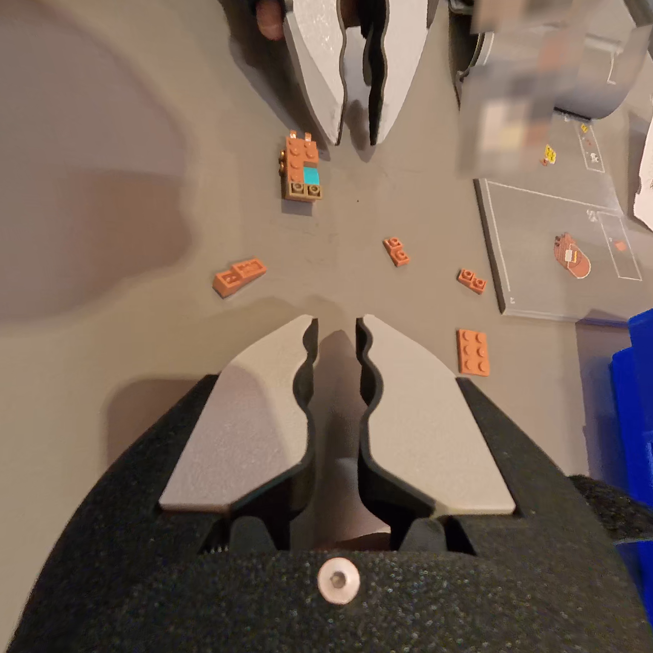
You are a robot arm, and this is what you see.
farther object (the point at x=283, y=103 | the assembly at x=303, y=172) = point at x=283, y=103
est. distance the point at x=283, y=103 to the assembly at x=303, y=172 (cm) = 6.8
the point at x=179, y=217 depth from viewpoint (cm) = 17.0
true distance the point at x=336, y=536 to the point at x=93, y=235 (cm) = 16.5
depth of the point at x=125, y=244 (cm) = 15.8
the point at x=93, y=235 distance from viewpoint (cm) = 15.6
